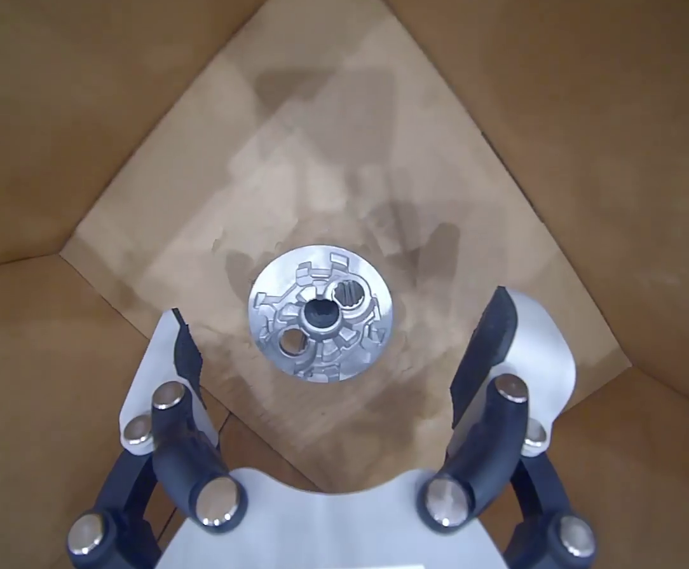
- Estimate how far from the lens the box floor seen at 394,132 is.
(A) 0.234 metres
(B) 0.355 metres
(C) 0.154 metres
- (C)
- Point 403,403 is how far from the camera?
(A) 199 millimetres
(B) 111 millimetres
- (A)
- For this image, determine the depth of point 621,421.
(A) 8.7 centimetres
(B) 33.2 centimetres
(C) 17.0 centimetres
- (C)
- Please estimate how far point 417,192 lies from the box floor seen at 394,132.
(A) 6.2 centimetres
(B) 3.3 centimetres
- (B)
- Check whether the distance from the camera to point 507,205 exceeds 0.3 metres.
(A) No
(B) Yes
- (A)
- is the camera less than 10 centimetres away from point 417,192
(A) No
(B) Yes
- (A)
